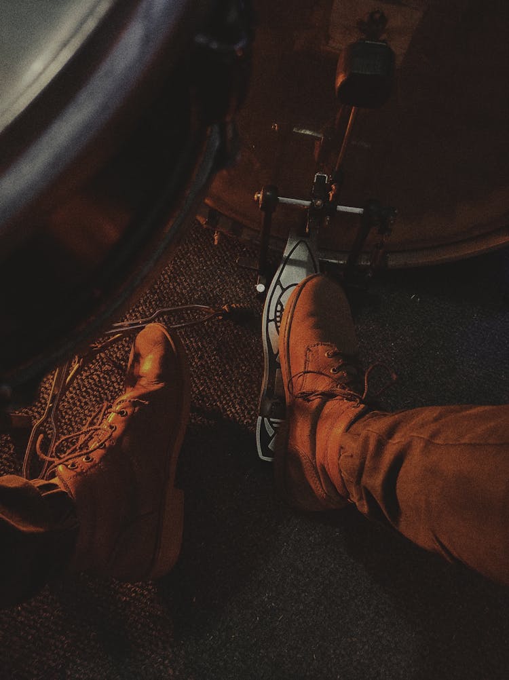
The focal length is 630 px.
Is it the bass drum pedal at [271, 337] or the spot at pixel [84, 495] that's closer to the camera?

The spot at pixel [84, 495] is nearer.

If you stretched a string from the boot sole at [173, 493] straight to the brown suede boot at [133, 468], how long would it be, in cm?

They're about 5.9 cm apart.

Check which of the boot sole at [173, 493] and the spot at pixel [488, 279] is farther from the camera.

Farther: the spot at pixel [488, 279]

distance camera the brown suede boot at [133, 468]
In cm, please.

The brown suede boot at [133, 468] sits about 72.1 cm away.

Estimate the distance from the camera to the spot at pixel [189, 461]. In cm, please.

Maybe 79.7 cm.

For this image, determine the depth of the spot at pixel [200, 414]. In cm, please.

Approximately 81.2 cm.

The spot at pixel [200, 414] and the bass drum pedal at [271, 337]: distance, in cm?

roughly 13.5 cm

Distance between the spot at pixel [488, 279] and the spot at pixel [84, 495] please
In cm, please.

I get 60.7 cm.

